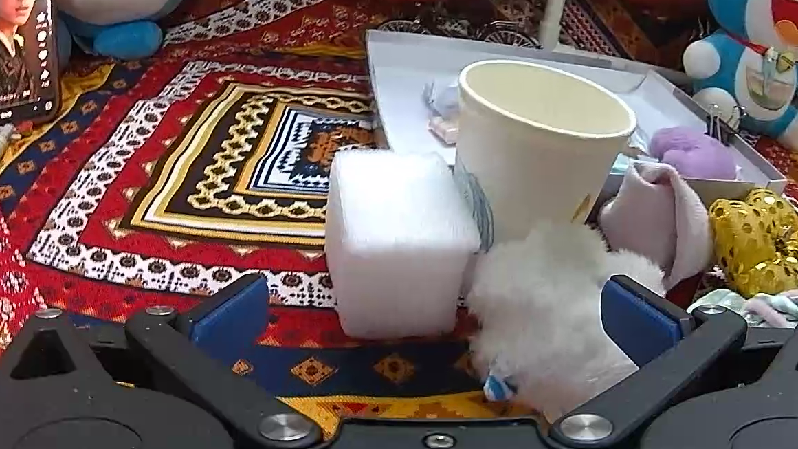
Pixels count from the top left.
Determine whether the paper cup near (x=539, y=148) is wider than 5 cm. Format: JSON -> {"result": true}
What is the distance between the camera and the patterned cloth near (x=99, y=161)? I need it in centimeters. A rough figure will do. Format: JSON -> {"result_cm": 26}
